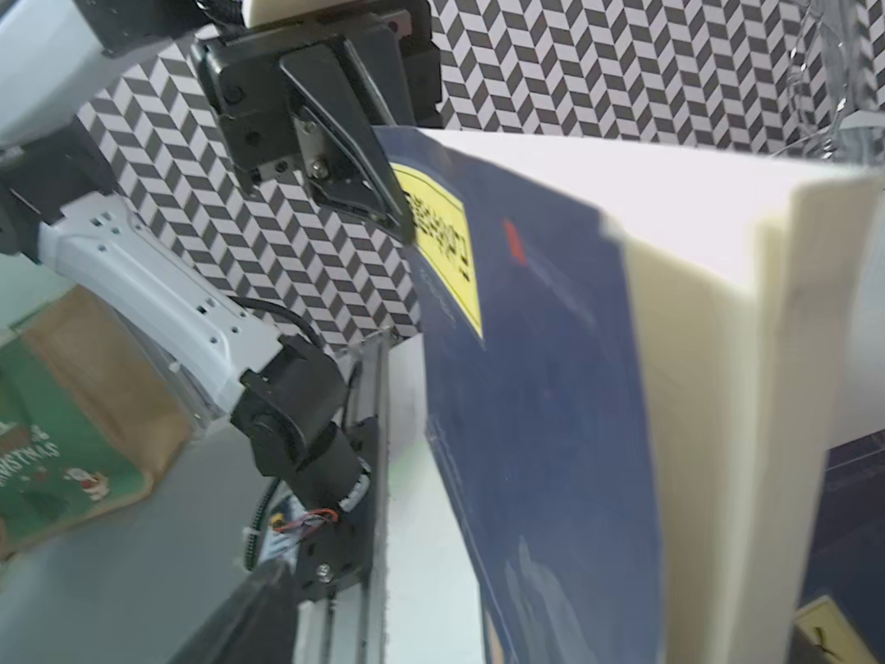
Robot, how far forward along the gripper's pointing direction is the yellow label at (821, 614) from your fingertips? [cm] approximately 9.0cm
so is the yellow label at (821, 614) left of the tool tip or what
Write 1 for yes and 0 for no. 0
